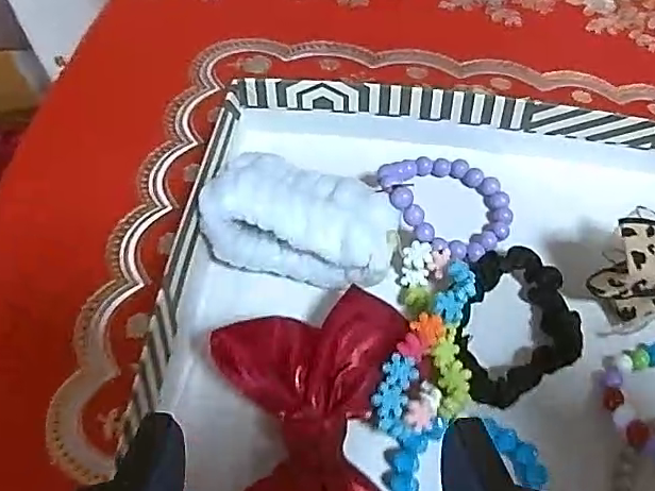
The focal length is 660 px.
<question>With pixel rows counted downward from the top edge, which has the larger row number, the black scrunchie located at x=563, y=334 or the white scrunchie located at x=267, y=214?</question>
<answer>the black scrunchie</answer>
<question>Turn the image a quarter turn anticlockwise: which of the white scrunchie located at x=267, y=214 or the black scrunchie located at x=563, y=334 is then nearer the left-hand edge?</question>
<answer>the white scrunchie</answer>
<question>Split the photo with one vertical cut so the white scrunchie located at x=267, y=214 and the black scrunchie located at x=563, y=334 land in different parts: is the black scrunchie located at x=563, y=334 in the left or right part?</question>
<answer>right</answer>
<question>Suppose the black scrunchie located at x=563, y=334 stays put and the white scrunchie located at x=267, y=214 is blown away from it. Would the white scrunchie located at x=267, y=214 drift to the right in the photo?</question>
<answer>no</answer>
